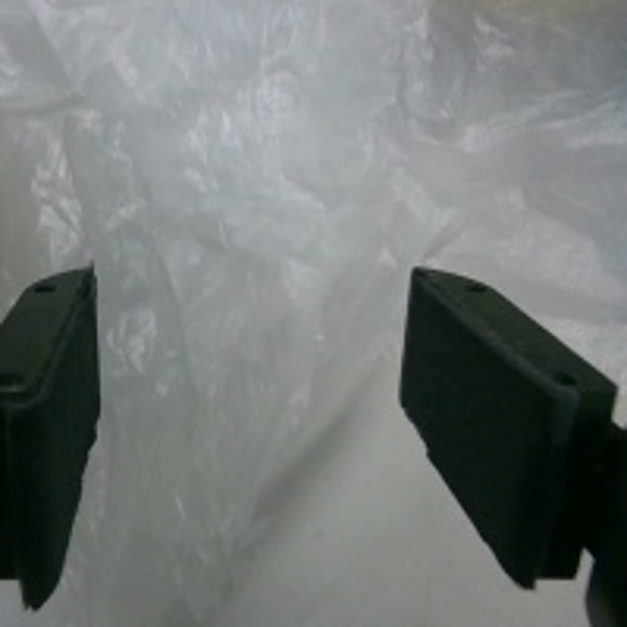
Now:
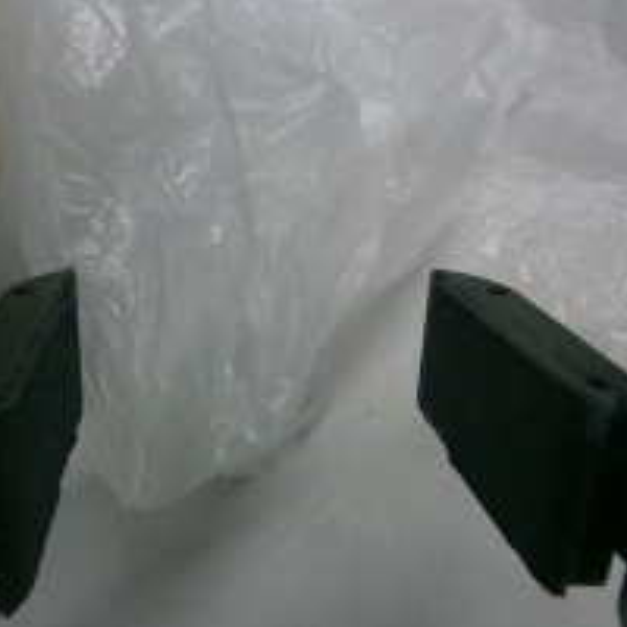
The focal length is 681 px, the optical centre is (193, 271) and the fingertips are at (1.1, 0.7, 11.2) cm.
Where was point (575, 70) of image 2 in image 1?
[498, 220]
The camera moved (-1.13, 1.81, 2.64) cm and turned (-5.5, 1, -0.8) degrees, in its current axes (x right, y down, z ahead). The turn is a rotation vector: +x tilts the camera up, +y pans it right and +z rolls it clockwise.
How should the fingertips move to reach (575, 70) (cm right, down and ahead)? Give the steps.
Match in image 1: (498, 220)
Lens distortion: small
Corrected for the turn = (498, 220) rotated by (5.5, -1, 0.8) degrees = (488, 158)
Parallax in y = 158 − 70 = 88 px
Pixels from centre = 158 − 271 = -113 px
Depth = (focal length × move down − pixels from centre × move ahead) ÷ parallax = (681 × 1.81 − (-113) × 2.64) ÷ 88 = (1232.61 − (-298.32)) ÷ 88 = 1530.93 ÷ 88 = 17.4 cm
Right of the camera = (x − centre x) × depth ÷ focal length = (575 − 193) × 17.4 ÷ 681 = 9.8 cm
Down from the camera = (y − centre y) × depth ÷ focal length = (70 − 271) × 17.4 ÷ 681 = -5.1 cm
From the fingertips = (right, down, depth) − fingertips = (9.8, -5.1, 17.4) − (1.1, 0.7, 11.2) = (8.7, -5.8, 6.2) cm
Between the fingers? no
